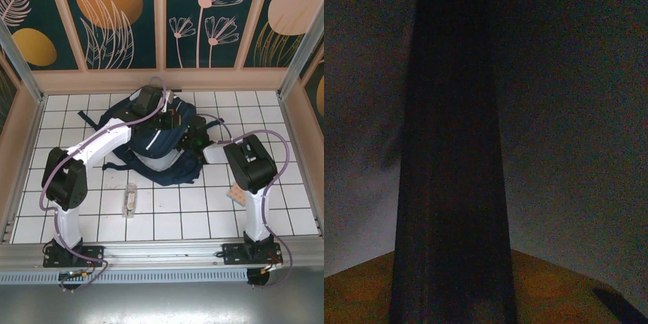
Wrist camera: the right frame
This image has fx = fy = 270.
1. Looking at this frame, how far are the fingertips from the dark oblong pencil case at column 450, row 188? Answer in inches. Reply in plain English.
From the fingertips, the distance to the dark oblong pencil case at column 450, row 188 comes to 1.4 in.
